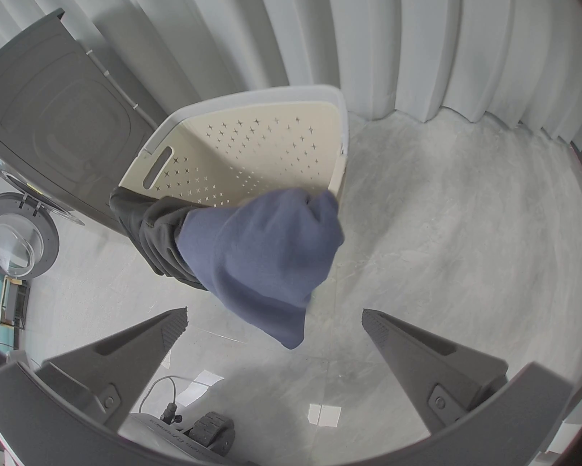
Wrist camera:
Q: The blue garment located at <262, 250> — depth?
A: 14 cm.
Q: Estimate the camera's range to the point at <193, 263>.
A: 16 cm.
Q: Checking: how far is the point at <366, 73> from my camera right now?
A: 46 cm.
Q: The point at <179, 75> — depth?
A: 49 cm.
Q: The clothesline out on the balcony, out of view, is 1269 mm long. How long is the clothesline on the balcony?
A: 1269 mm
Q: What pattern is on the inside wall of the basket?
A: Small cross-shaped and dotted holes
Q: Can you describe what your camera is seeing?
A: A pale laundry basket with blue and dark clothes draped over its edge stands on a shiny grey floor near a pleated white curtain, with my gripper's two jaws in the foreground.
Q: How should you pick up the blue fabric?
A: Pinch a fold of it gently between the jaws and lift slowly so it doesn't drag the basket along.
